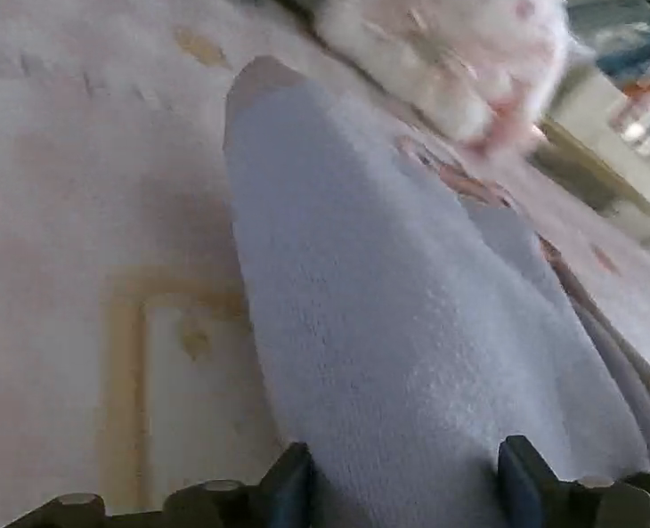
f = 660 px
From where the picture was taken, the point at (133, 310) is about 204 millimetres away.
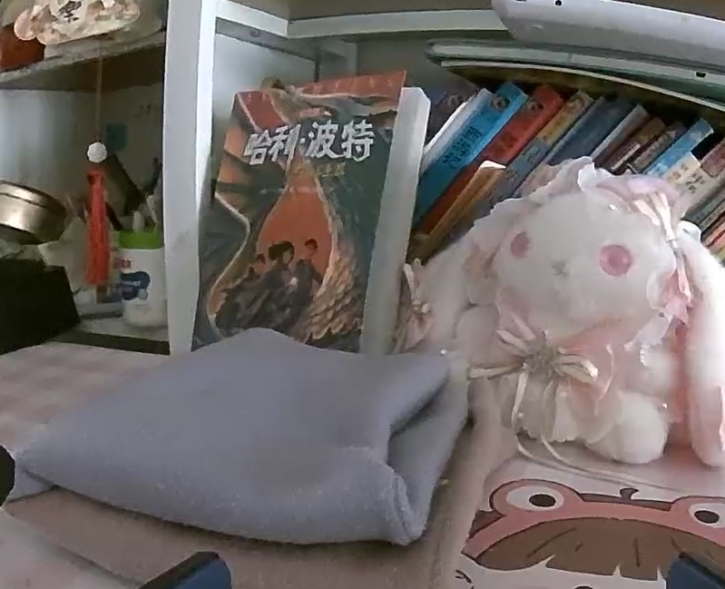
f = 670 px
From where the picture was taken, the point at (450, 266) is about 461 millimetres away.
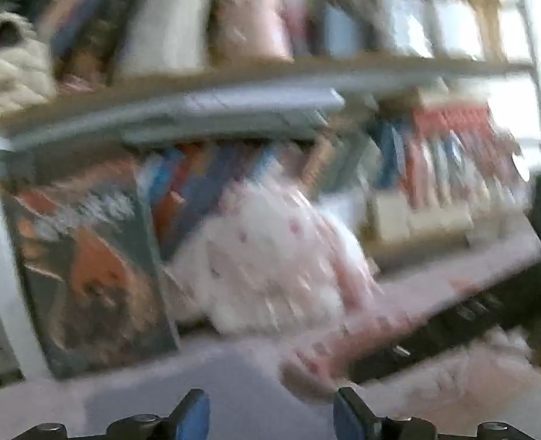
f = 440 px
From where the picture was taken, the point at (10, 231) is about 477 millimetres away.
